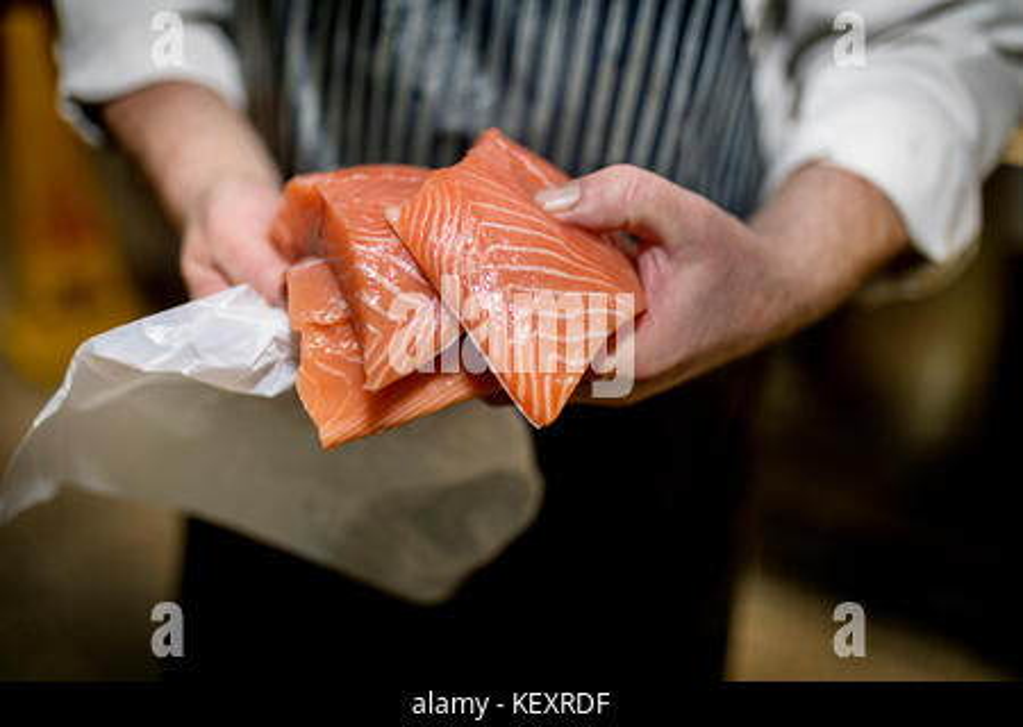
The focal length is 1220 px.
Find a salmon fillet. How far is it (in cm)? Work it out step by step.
Pixel: (519, 271)
Edge pixels: (453, 166), (580, 378)
Apparent span = sqrt((580 - 453)^2 + (378 - 166)^2) = 247 px
Real span: about 11.0 cm
Distance from the camera = focal length * real span / apparent span = 1220 * 11.0 / 247 = 54.3 cm
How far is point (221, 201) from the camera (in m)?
0.639
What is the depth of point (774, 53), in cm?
74.0
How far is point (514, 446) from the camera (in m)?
0.710
